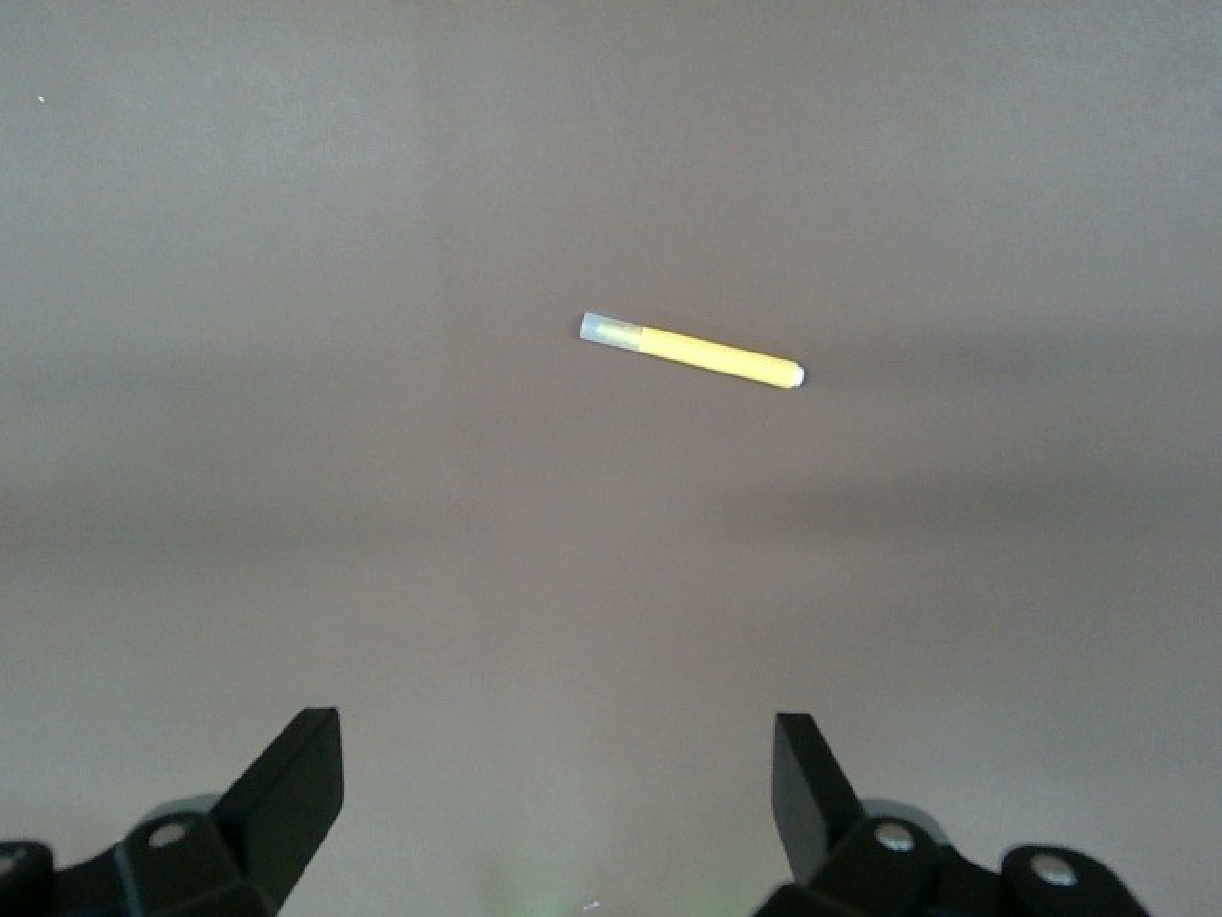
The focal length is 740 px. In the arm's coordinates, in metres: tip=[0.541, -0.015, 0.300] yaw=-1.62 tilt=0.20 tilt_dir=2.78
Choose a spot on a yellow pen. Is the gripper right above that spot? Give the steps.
Yellow pen: at (600, 329)
Spot straight below the gripper: (624, 407)
Gap right in the image ≈ -0.013 m
Gap up in the image ≈ 0.047 m
Image right, in the arm's axes = (cos(yaw), sin(yaw)) = (cos(-1.62), sin(-1.62)) = (-0.049, -0.999)
Image up, in the arm's axes = (-sin(yaw), cos(yaw)) = (0.999, -0.049)
Move = gap right * image right + gap up * image up = -0.013 * (-0.049, -0.999) + 0.047 * (0.999, -0.049) = (0.048, 0.011) m
Target = tip + move = (0.541, -0.015) + (0.048, 0.011) = (0.589, -0.004) m
Distance to move = sqrt(0.048^2 + 0.011^2) = 0.049 m
Lined up (within 0.02 m)? 0.049 >= 0.02, so no
